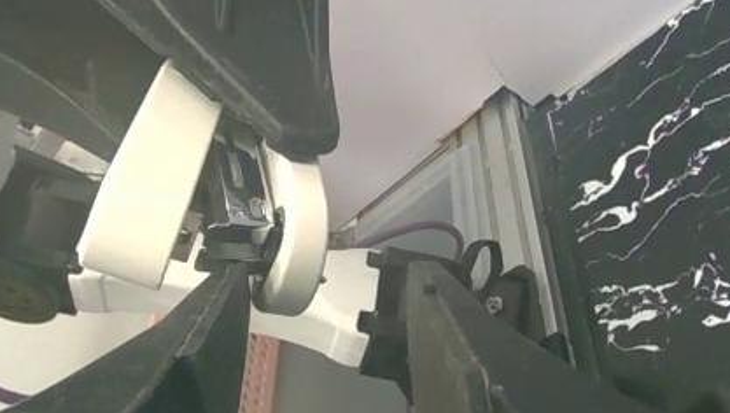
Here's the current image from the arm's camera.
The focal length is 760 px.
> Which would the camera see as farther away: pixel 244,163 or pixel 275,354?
Pixel 275,354
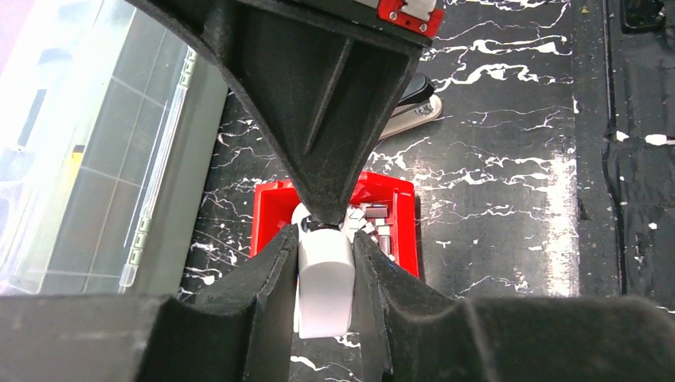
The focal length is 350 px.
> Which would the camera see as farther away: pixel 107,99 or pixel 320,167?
Pixel 107,99
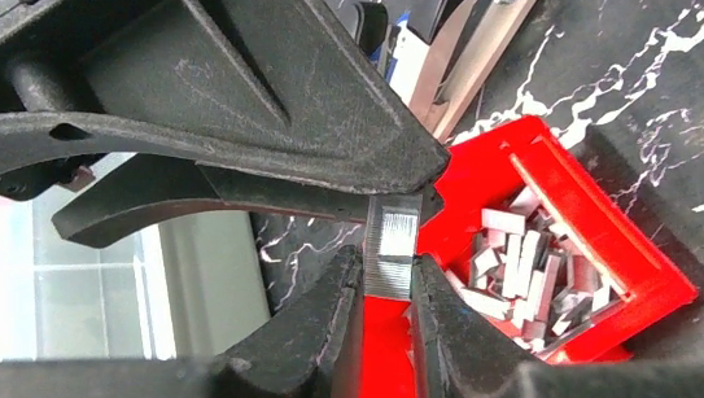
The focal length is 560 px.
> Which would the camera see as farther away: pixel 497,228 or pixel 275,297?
Pixel 275,297
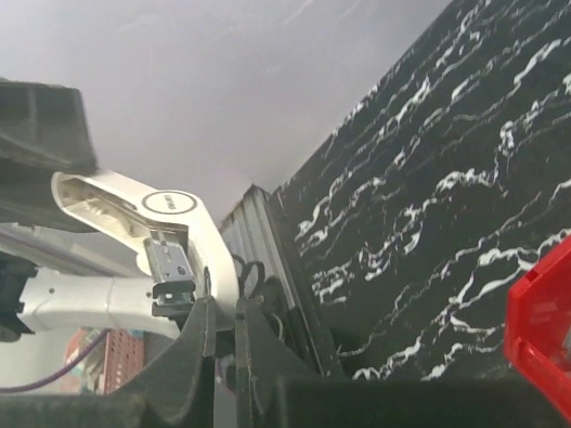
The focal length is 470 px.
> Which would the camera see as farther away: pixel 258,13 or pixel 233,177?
Pixel 233,177
